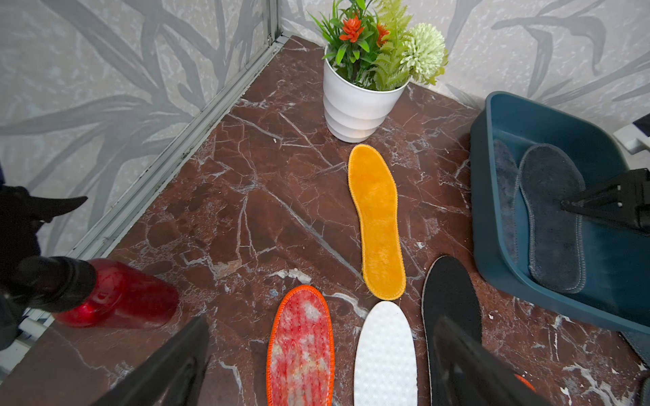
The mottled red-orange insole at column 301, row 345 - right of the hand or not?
no

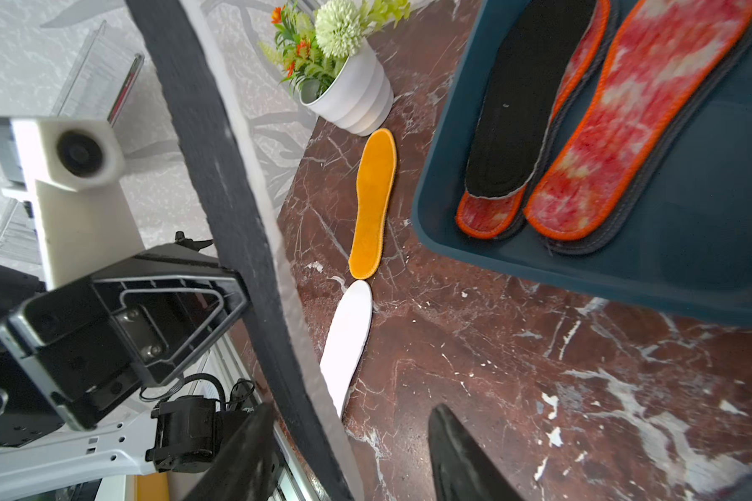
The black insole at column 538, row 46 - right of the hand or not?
yes

